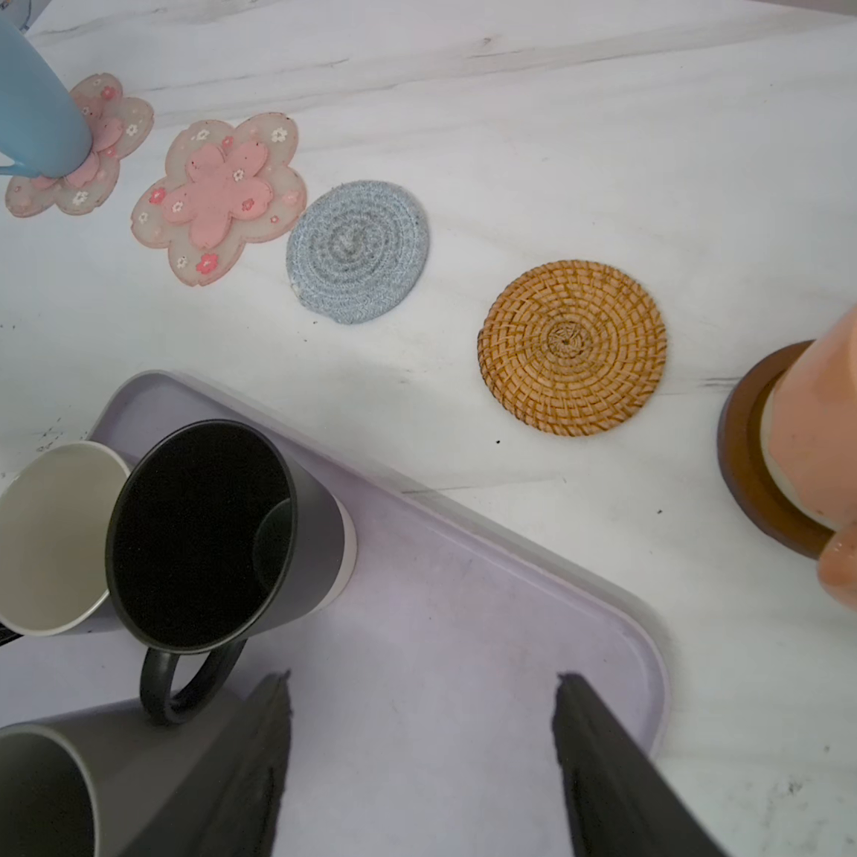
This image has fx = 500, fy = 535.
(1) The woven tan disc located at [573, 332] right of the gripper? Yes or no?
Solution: Yes
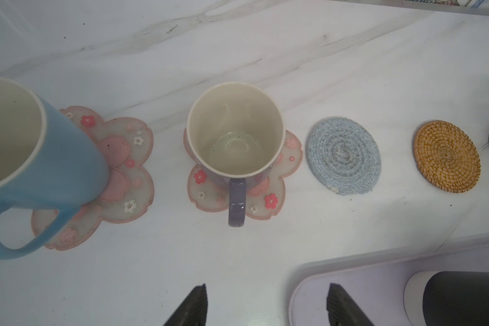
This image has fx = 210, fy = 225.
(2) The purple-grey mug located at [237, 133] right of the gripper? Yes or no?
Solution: No
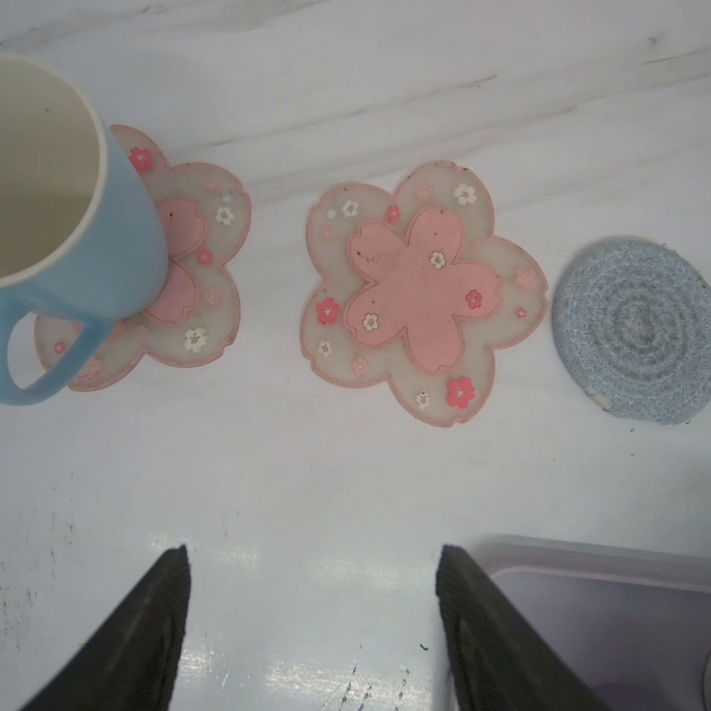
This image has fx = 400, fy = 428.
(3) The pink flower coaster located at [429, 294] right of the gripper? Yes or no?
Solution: Yes
